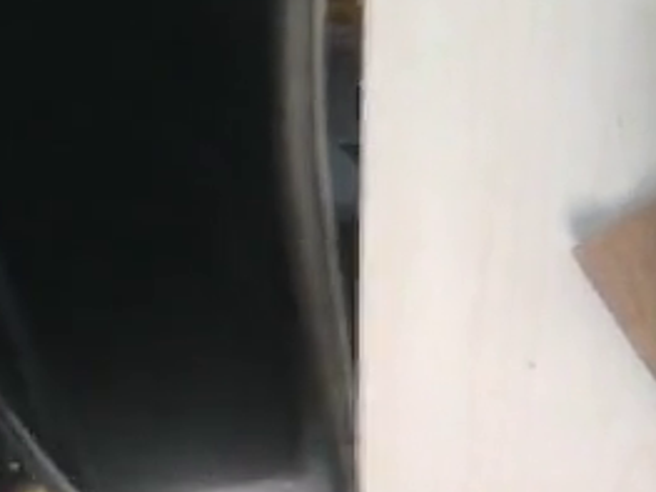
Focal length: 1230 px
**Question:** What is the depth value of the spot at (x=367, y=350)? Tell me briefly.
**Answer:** The camera is separated from the spot at (x=367, y=350) by 35.5 centimeters.

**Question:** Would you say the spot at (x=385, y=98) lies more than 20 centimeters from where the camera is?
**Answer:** yes

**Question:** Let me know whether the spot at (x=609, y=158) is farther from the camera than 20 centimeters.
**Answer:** yes

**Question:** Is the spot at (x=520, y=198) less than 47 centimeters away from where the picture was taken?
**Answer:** yes

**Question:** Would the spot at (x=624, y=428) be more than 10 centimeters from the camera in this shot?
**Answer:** yes

